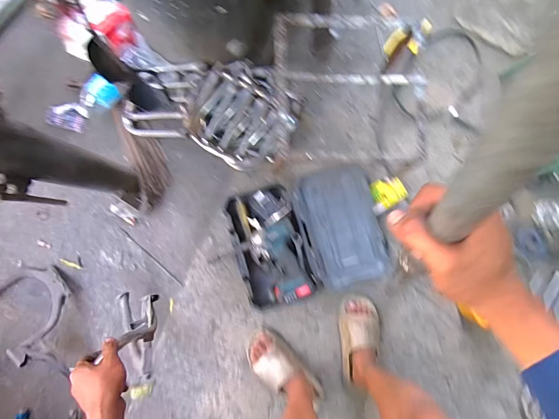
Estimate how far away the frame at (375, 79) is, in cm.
85.4
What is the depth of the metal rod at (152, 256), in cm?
109.6
